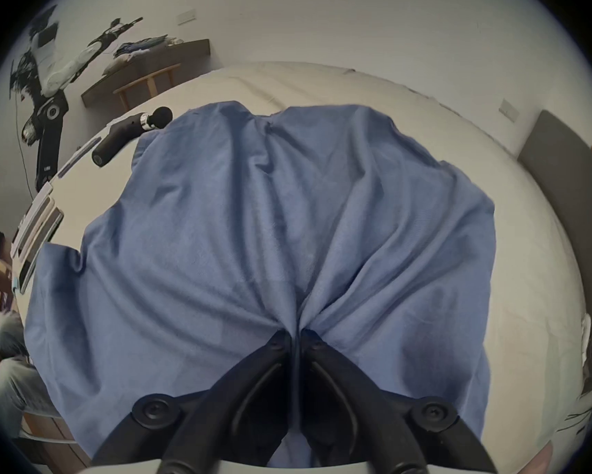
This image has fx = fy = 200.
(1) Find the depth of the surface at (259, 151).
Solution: 191 millimeters
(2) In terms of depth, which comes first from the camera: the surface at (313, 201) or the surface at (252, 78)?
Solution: the surface at (313, 201)
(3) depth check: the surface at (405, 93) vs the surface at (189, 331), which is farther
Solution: the surface at (405, 93)
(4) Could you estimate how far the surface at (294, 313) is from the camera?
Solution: 115 millimeters
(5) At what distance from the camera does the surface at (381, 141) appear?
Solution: 204 millimeters
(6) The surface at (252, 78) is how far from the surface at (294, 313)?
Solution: 735 millimeters
